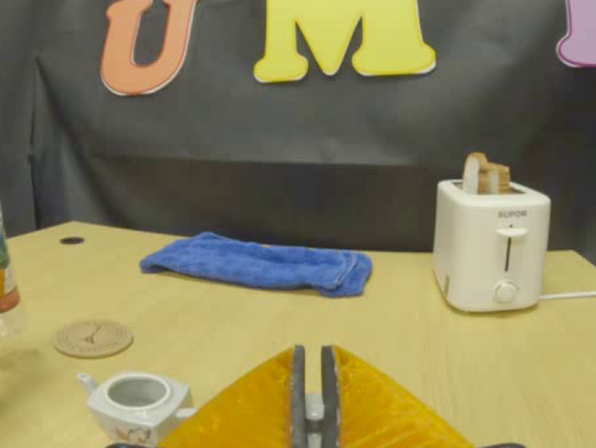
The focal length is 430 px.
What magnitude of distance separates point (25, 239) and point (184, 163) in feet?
1.44

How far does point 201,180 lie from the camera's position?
867mm

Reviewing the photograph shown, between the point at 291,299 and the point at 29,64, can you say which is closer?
the point at 291,299

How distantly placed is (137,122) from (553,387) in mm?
974

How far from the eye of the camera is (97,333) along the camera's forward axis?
16.78 inches

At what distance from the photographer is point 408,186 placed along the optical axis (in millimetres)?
694

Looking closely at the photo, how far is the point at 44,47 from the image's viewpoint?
38.48 inches

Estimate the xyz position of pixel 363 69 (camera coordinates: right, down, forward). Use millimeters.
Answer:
(115, -306, 680)

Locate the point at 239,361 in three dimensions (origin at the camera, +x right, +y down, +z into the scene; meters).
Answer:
(-0.060, 0.160, 0.401)

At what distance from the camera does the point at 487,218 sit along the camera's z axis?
0.44 meters

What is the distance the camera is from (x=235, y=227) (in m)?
0.86

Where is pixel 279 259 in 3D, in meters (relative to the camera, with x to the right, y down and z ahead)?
(-0.030, 0.067, 0.684)

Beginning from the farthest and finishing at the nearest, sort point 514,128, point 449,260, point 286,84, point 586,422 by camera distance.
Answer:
point 286,84, point 514,128, point 449,260, point 586,422

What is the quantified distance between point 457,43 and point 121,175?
826 millimetres

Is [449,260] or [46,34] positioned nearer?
[449,260]

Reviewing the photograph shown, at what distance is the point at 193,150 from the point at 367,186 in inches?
15.22

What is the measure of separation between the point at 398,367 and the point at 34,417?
13.28 inches

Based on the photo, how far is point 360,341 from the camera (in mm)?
442

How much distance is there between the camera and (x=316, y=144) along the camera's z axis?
0.75 m

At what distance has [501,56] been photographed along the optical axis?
55.2cm

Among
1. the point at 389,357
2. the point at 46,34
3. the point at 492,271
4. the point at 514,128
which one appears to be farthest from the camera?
the point at 46,34

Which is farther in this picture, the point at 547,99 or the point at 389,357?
the point at 547,99

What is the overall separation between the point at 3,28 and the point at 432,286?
1357 mm
